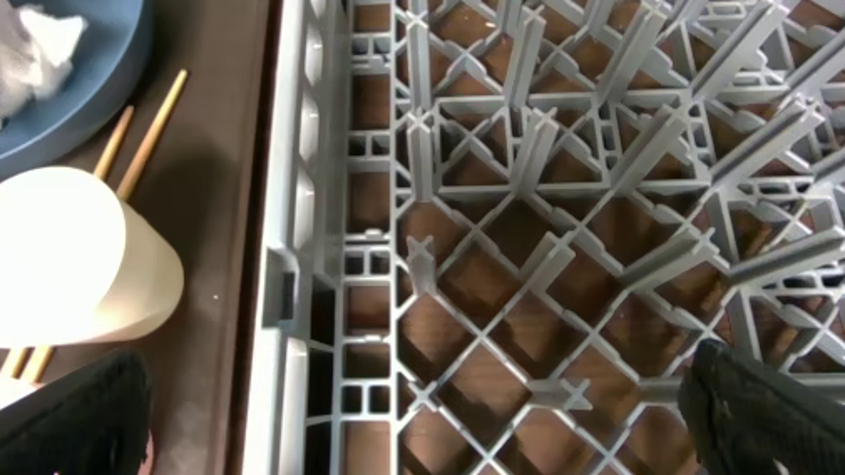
Question: What side-to-side motion aligns the claw with the grey rack at (x=549, y=144)? Measure in centimetres.
Answer: 6.1cm to the right, roughly.

Question: how far do the fingers have to go forward to get to the grey rack at (x=549, y=144)
Measure in centimetres.
Answer: Approximately 15.6cm.

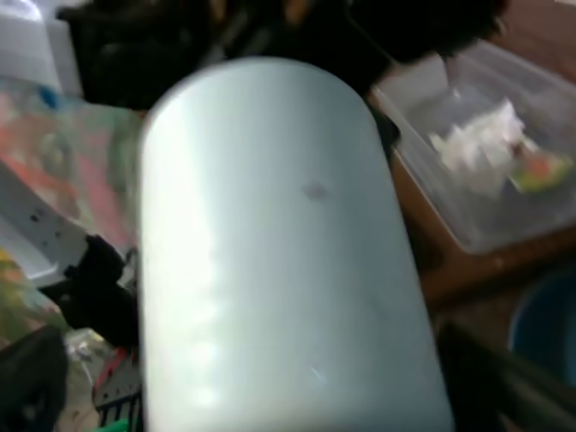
Question: What side-to-side motion aligns the claw with the wrapper at (x=493, y=149)? Measure in centimetres.
Answer: 26.4cm to the right, roughly.

Question: how far do the fingers have to go forward to get to the wrapper at (x=493, y=149)
Measure in centimetres.
Answer: Approximately 33.3cm.

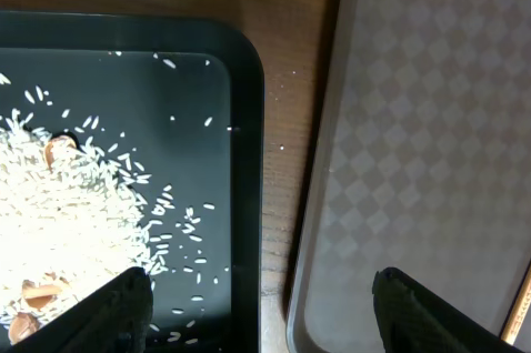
Question: What side-to-side motion aligns the claw with the black tray at (x=237, y=181)? Measure in centimetres.
Answer: 1.3cm to the left, roughly.

Question: how far do the fingers have to go forward to get to the black tray at (x=237, y=181)
Measure in centimetres.
Answer: Approximately 10.0cm.

